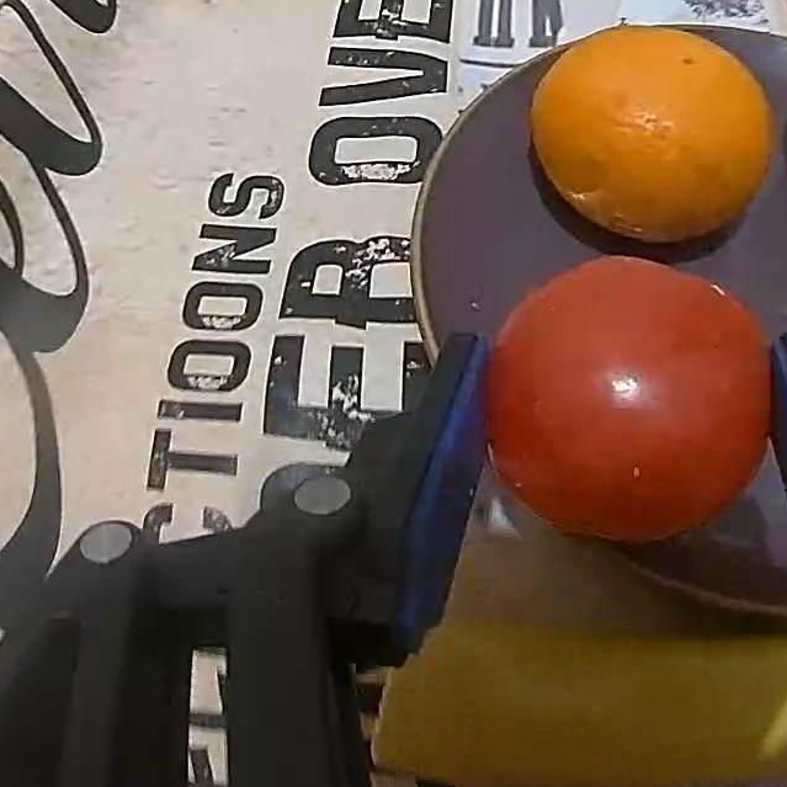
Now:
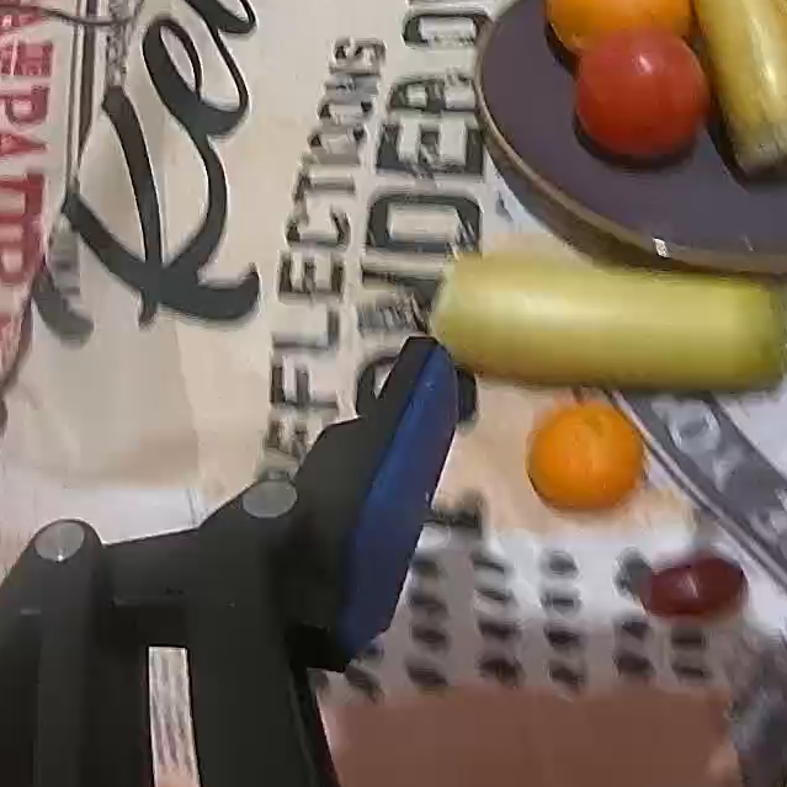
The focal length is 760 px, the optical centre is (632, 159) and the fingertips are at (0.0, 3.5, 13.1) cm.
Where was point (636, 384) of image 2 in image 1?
out of view
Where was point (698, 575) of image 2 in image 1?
out of view
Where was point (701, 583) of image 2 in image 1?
out of view
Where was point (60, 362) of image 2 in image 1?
out of view
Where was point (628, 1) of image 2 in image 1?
[667, 139]
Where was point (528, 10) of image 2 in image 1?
[500, 121]
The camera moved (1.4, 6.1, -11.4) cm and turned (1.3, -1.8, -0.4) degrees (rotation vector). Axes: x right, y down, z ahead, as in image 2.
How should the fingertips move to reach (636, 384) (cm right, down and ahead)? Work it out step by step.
In image 1: out of view, so can't triangulate
Depth ~ 22.6 cm
Right of the camera ~ 0.1 cm
Down from the camera ~ 6.9 cm
Offset = (right, down, depth) - fingertips = (0.1, 6.9, 22.6) - (0.0, 3.5, 13.1) = (0.1, 3.4, 9.5) cm
Would closing now pinch that exact spot? no
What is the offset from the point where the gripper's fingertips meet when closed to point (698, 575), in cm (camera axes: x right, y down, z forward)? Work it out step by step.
In image 1: out of view, so can't triangulate
Depth ~ 18.3 cm
Right of the camera ~ 1.8 cm
Down from the camera ~ 11.3 cm
Offset = (right, down, depth) - fingertips = (1.8, 11.3, 18.3) - (0.0, 3.5, 13.1) = (1.8, 7.8, 5.2) cm
Would closing now pinch that exact spot? no
